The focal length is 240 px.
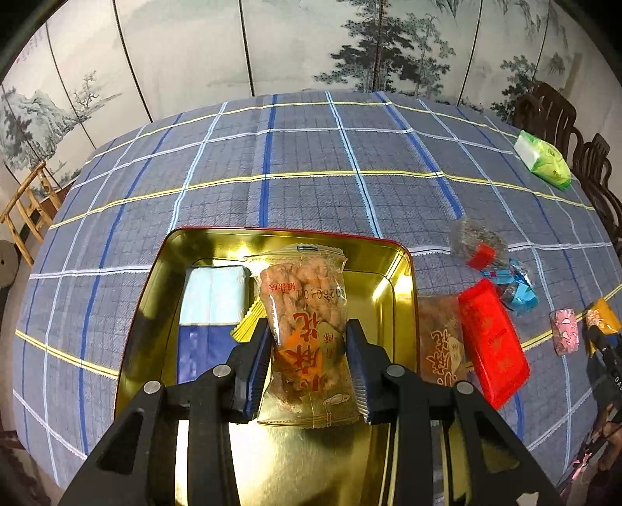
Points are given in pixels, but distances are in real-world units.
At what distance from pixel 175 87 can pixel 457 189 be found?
42.07 inches

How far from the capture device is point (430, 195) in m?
0.24

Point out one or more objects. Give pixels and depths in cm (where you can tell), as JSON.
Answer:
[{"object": "pale blue packet", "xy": [212, 296], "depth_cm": 16.5}, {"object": "yellow wrapper", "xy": [249, 323]}, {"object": "light wooden chair", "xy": [31, 206]}, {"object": "open gold tin", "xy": [404, 273], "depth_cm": 14.4}]

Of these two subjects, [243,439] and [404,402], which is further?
[243,439]

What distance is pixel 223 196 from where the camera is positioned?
24.2 centimetres

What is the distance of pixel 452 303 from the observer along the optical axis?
0.16 m

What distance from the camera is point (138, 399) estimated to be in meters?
0.06

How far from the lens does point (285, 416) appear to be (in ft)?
0.35

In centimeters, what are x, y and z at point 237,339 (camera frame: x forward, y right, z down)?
(15.0, -4.8, 5.0)

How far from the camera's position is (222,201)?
0.24 metres

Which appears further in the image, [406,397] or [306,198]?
[306,198]

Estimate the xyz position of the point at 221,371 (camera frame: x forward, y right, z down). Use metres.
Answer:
(0.077, -0.032, 0.039)

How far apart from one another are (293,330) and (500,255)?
0.650 ft

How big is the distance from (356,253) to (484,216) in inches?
7.49

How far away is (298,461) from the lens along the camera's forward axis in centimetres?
12.3

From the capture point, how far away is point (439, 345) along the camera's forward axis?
0.14 m

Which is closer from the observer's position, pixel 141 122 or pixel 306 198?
pixel 306 198

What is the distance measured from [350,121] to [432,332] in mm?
323
